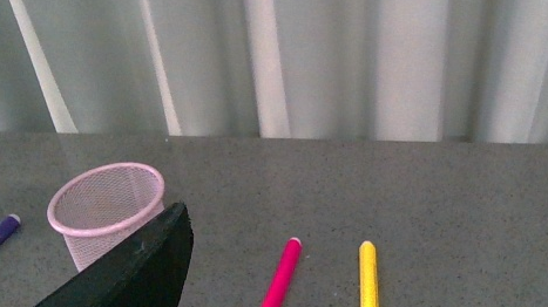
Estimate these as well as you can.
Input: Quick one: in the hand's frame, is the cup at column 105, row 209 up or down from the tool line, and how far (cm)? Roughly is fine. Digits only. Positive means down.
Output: 23
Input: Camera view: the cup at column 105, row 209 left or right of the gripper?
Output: left
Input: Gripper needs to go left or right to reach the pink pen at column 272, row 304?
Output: left
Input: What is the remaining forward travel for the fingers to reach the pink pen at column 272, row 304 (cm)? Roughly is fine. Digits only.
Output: 19
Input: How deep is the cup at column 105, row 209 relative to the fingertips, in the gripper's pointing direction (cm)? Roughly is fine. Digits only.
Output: 26
